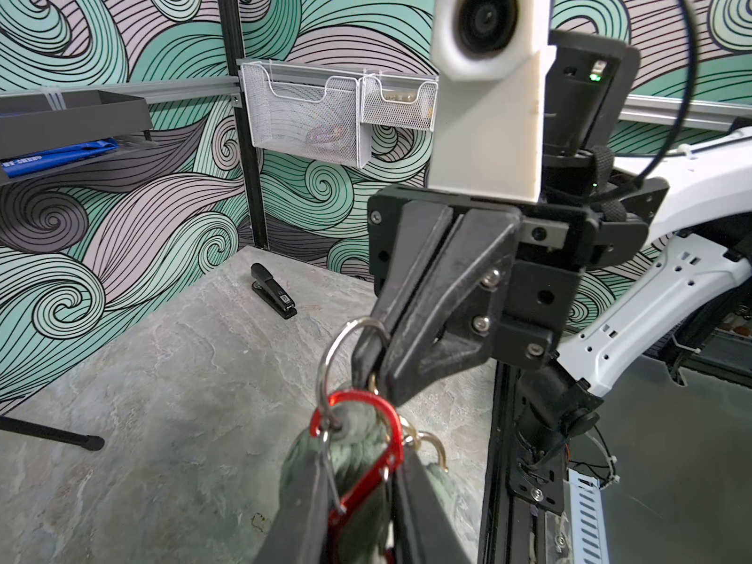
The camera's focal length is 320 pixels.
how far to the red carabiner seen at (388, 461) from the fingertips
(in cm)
1.8 cm
